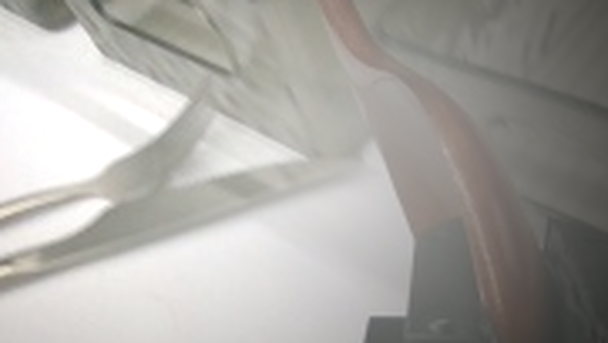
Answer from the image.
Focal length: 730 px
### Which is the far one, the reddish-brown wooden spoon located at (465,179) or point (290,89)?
Point (290,89)

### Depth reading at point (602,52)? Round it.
About 27 cm

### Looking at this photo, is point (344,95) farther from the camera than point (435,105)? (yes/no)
Yes

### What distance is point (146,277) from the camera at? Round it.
About 26 cm

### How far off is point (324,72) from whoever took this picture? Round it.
About 24 cm

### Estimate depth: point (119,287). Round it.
About 26 cm

